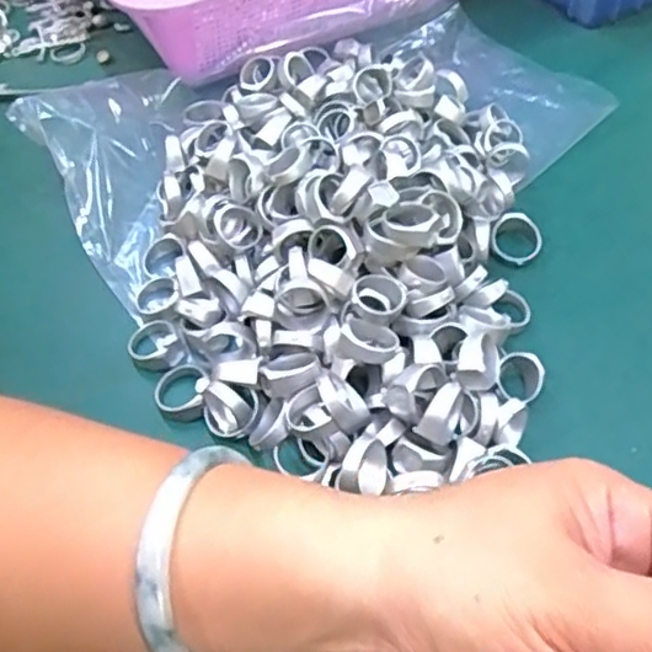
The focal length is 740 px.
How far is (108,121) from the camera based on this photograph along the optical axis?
1.367 ft

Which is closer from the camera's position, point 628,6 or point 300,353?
point 300,353

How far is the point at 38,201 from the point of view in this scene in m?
0.421

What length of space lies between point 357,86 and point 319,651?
294 millimetres

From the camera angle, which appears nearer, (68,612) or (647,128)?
(68,612)

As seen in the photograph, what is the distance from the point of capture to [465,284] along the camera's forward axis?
0.345 meters

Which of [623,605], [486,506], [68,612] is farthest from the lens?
[68,612]

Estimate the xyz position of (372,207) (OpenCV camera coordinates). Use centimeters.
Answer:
(2.1, -5.4, 33.1)

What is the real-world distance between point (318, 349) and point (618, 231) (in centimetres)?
18.3

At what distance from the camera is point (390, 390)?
303 millimetres

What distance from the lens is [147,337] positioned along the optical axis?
360 millimetres

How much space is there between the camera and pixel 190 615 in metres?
0.227

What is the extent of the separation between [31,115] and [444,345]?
0.263 meters

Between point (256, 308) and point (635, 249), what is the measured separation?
20.3 cm

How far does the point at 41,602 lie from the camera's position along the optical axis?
0.774 ft

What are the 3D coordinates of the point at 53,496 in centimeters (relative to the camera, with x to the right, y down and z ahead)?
(-8.6, 5.3, 24.2)

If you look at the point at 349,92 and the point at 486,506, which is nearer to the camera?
the point at 486,506

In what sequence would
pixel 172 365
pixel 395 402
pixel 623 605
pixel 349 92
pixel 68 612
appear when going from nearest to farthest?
pixel 623 605, pixel 68 612, pixel 395 402, pixel 172 365, pixel 349 92

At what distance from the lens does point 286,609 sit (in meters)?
0.216

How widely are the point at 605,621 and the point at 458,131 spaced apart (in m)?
0.298

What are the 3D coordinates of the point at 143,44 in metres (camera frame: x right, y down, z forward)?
(-0.133, -0.204, 0.524)

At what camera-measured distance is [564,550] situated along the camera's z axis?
19.6 cm

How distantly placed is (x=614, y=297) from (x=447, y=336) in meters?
0.097
